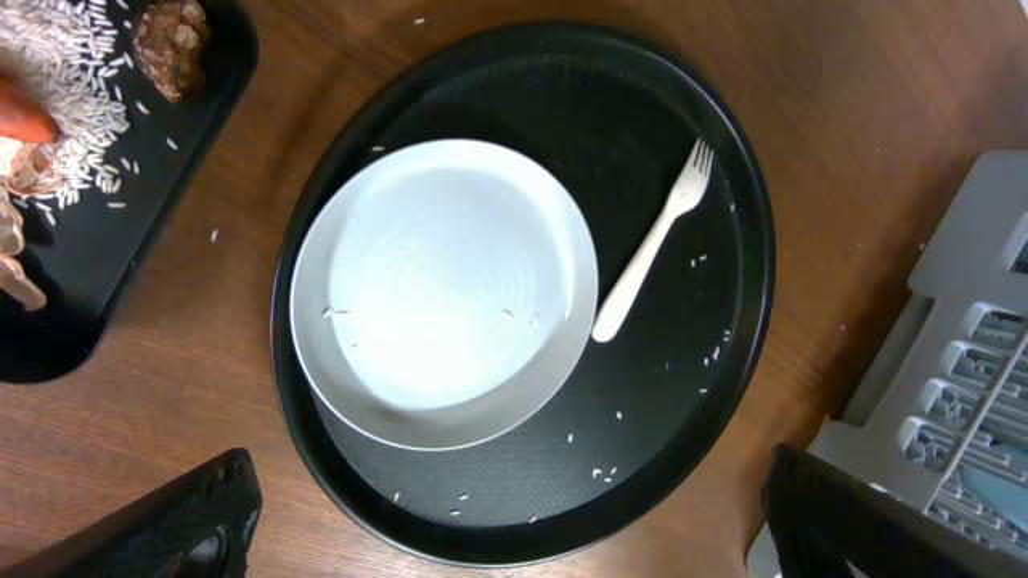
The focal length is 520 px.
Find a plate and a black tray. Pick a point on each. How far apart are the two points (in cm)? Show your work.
Plate: at (444, 291), depth ≈ 32.2 cm
Black tray: at (566, 90), depth ≈ 32.5 cm
Offset in the image plane ≈ 14.6 cm
Depth offset = 32.5 - 32.2 = 0.3 cm
Straight-line distance = √(offset in the image plane² + depth offset²) = √(14.6² + 0.3²) = 14.6 cm
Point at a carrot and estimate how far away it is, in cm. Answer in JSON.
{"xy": [26, 121], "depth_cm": 21.8}
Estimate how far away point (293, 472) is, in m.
0.312
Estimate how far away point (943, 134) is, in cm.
49.4
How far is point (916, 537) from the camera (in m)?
0.062
